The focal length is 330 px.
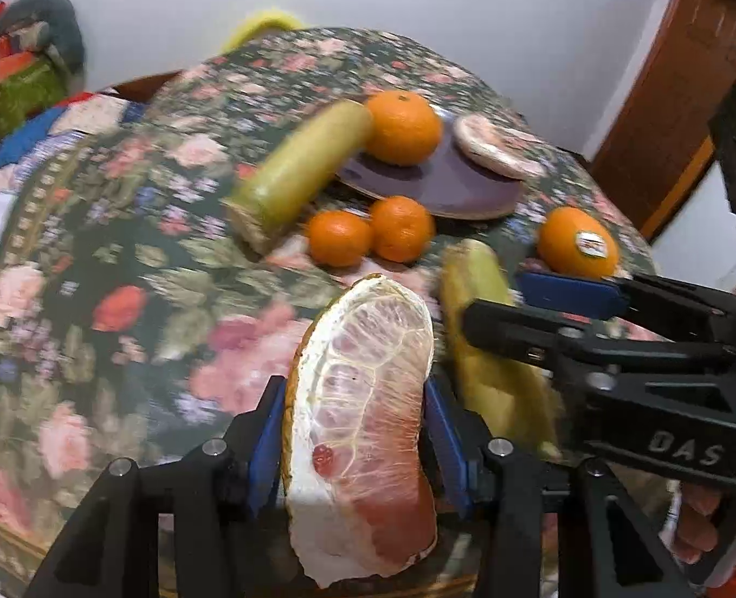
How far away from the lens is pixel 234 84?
0.399 meters

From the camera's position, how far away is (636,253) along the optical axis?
0.962ft

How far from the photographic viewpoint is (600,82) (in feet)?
4.533

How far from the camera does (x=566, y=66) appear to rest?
1.313 metres

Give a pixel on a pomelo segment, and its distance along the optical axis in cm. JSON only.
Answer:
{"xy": [364, 438], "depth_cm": 9.8}

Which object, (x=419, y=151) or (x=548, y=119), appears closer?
(x=419, y=151)

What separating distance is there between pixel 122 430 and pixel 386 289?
0.123 m

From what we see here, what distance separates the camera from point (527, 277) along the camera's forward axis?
156mm

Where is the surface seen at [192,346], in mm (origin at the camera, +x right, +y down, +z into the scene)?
(-74, 20, 126)

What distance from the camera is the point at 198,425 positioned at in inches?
4.32

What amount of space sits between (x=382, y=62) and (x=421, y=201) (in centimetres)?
45.1

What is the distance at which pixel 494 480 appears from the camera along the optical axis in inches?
2.69

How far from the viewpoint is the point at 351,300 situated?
0.121 metres

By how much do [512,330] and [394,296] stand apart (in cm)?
4.6

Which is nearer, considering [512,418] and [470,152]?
[512,418]

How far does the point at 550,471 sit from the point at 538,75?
81.31 inches

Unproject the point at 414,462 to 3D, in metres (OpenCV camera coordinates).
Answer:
(0.016, 0.054, 0.102)

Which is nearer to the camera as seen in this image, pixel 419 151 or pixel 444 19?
pixel 419 151
